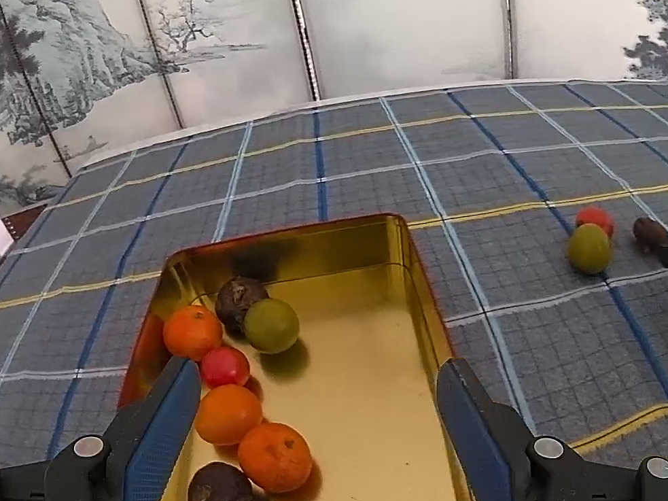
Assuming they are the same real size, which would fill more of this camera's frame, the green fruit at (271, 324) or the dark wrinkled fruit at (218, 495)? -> the dark wrinkled fruit
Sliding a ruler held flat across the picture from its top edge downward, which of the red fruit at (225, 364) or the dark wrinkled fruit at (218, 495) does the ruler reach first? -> the red fruit
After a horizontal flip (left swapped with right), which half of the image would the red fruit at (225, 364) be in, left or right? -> right
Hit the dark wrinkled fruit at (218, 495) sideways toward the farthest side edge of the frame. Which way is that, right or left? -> right
